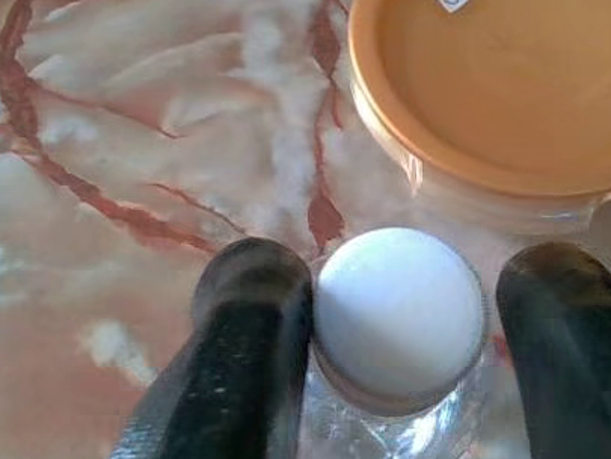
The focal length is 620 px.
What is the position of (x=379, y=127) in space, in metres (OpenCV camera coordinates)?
(0.025, -0.034, 0.208)

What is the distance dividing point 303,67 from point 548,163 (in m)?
0.127

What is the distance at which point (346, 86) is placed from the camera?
0.278m

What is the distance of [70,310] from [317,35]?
16.1cm

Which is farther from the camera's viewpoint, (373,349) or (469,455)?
(469,455)

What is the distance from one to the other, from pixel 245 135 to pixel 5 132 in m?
0.102

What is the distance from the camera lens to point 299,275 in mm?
96

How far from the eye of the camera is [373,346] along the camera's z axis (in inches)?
3.65

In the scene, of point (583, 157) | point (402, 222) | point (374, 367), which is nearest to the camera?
point (374, 367)

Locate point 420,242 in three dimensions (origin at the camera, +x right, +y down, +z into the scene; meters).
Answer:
(0.018, 0.002, 0.098)

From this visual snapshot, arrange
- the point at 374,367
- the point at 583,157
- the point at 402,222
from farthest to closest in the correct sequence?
1. the point at 402,222
2. the point at 583,157
3. the point at 374,367

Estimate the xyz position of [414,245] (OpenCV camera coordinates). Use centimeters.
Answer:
(1.7, 0.3, 9.8)

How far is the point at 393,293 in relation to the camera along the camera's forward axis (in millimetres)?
95

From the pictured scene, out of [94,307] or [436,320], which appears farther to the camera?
[94,307]

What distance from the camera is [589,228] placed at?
0.241m

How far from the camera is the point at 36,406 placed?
0.736ft

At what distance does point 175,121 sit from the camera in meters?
0.273

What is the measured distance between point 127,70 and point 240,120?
5.9 cm

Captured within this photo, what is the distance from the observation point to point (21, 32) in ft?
0.982

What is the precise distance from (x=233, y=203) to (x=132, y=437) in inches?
7.53

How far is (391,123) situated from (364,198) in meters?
0.055

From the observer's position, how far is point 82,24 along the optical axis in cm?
29.9

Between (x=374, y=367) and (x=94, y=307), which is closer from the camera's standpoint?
(x=374, y=367)
